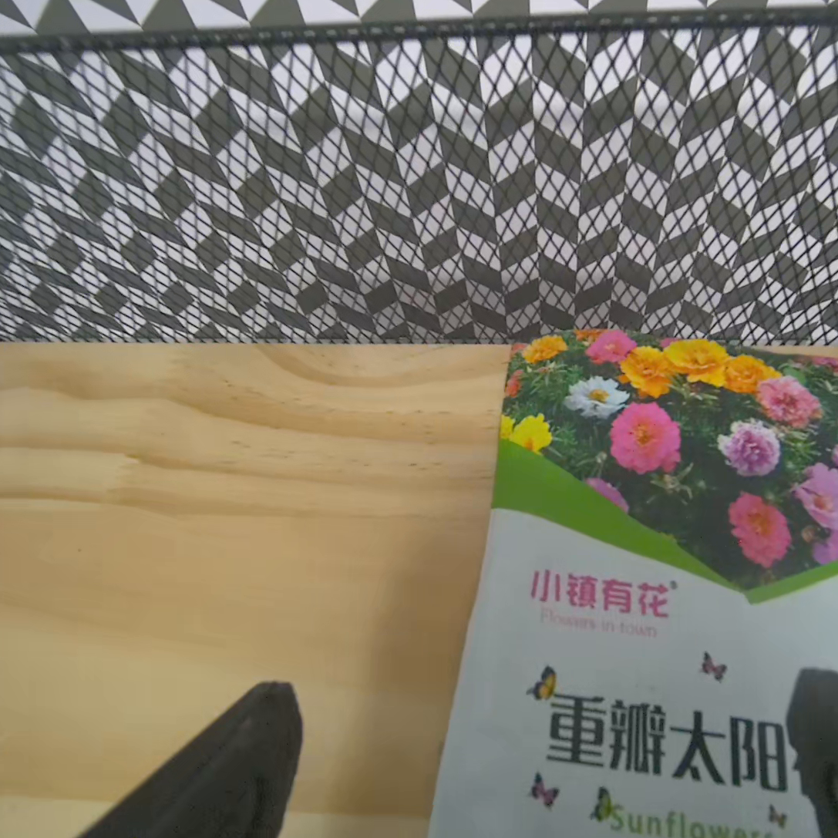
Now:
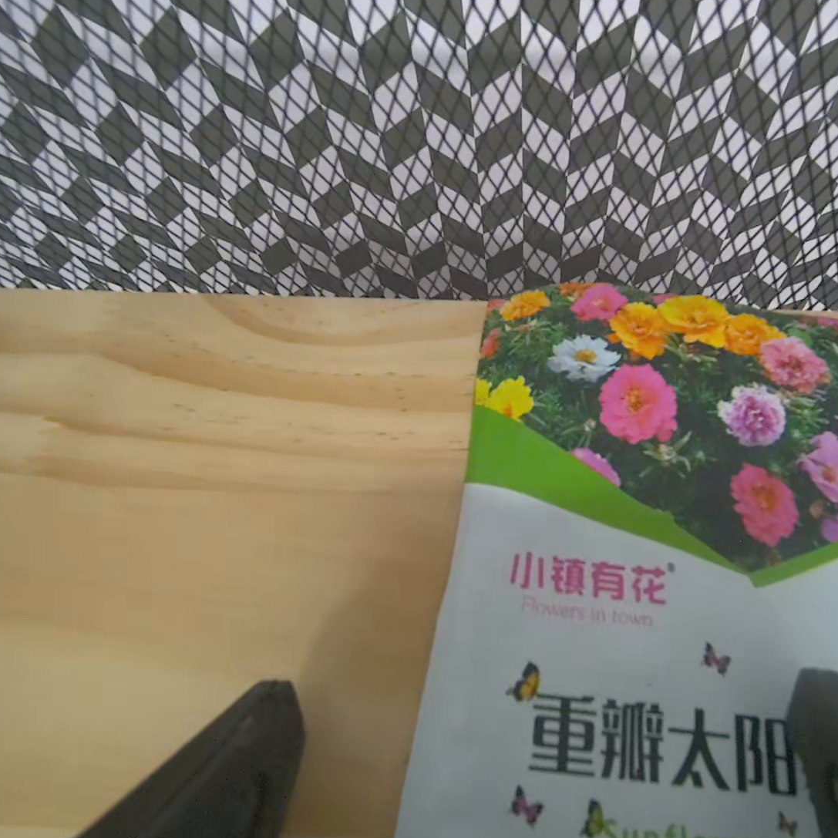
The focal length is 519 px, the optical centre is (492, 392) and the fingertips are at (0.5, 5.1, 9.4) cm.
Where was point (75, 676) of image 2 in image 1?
[152, 674]
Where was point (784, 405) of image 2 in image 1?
[779, 439]
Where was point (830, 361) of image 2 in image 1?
[822, 398]
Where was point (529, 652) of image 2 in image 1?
[547, 657]
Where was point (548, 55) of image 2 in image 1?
[550, 109]
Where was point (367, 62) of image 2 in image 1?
[391, 121]
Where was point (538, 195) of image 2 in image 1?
[551, 235]
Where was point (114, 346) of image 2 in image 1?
[181, 391]
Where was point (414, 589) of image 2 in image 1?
[446, 601]
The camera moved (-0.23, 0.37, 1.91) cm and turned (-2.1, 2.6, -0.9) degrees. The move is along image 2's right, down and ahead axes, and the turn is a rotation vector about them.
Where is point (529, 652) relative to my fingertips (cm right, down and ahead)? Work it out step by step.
Same point in image 1: (547, 657)
Lens distortion: small, but non-square pixels can throw off triangulation
Depth by eye ≈ 10.3 cm
Right of the camera ≈ 0.7 cm
Down from the camera ≈ 4.8 cm
Offset = (right, down, depth) - fingertips = (0.7, 4.8, 10.3) - (0.5, 5.1, 9.4) = (0.2, -0.3, 0.9) cm
Would the fingertips close on that exact spot? maybe
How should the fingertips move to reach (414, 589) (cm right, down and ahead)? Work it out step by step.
Same point in image 1: (446, 601)
Lens distortion: small, but non-square pixels can throw off triangulation
Depth by eye ≈ 10.9 cm
Right of the camera ≈ -1.6 cm
Down from the camera ≈ 3.9 cm
Offset = (right, down, depth) - fingertips = (-1.6, 3.9, 10.9) - (0.5, 5.1, 9.4) = (-2.1, -1.2, 1.5) cm
Would the fingertips close on that exact spot? no
